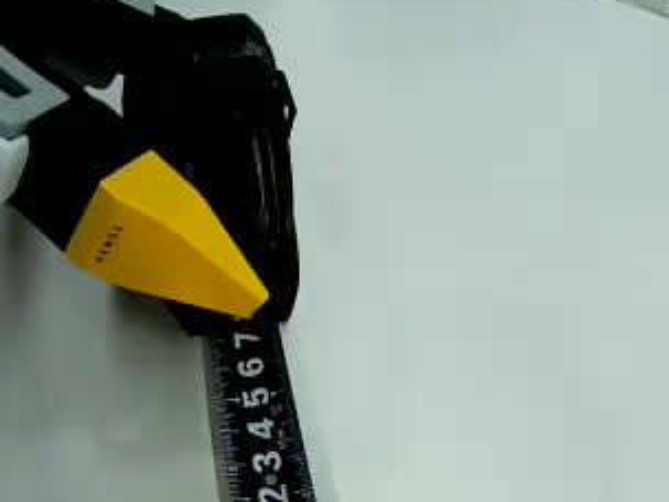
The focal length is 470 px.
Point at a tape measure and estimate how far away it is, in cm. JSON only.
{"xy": [265, 476], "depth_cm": 11.6}
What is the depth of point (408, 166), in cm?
20.7
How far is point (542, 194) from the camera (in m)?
0.195
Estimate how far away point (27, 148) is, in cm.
9.2
